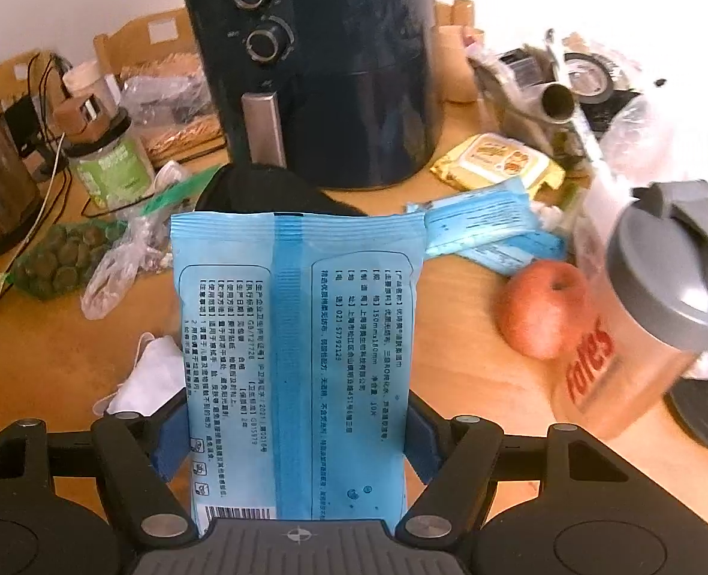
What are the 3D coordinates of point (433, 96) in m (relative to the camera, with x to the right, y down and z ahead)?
(0.092, -0.209, 0.459)

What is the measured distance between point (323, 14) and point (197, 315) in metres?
0.316

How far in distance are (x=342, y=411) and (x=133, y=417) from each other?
2.19 inches

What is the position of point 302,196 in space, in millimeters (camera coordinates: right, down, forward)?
(-42, -75, 363)

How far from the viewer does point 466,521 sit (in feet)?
0.214

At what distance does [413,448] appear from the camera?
0.118m

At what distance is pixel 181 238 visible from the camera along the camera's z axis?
0.379 ft

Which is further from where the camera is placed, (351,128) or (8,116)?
(8,116)

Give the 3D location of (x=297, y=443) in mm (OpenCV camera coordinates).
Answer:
(-15, 43, 119)

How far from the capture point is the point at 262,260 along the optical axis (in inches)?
4.63

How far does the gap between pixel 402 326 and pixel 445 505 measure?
2.33 inches

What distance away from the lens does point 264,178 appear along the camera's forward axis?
35.4 cm

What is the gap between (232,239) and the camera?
0.117 metres

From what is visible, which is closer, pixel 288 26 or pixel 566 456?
pixel 566 456

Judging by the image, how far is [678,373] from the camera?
0.199 m

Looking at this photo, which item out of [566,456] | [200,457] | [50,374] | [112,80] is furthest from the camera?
[112,80]

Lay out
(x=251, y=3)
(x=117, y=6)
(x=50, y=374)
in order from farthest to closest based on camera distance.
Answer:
1. (x=117, y=6)
2. (x=50, y=374)
3. (x=251, y=3)

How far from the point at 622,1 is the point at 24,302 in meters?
0.912

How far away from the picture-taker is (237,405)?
0.382ft

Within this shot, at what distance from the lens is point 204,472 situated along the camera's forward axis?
0.116 m

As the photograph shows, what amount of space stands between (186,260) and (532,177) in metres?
0.381

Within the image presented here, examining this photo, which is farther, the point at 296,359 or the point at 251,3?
the point at 251,3

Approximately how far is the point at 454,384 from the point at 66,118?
48.0 cm
